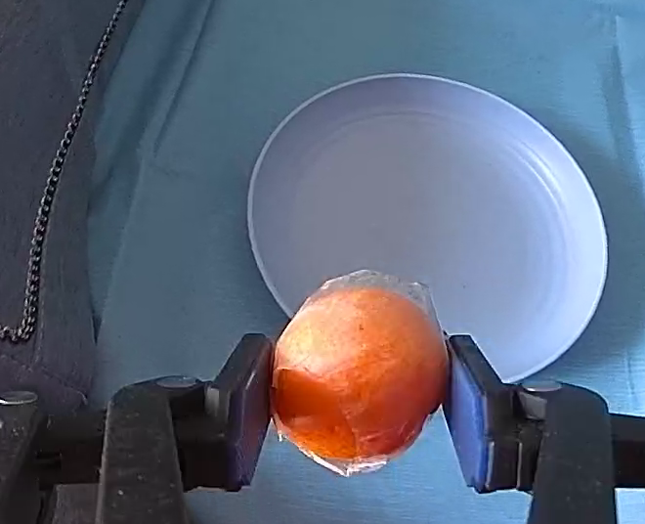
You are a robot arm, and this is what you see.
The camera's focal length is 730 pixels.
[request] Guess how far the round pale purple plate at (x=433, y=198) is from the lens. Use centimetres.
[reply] 40.5
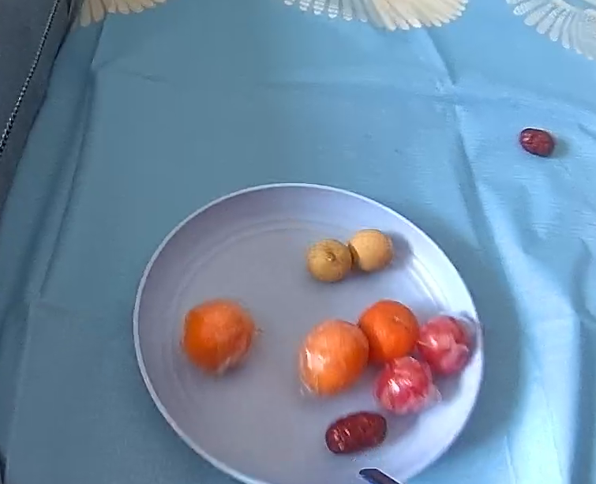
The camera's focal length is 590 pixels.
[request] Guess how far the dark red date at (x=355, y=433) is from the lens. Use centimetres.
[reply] 28.8
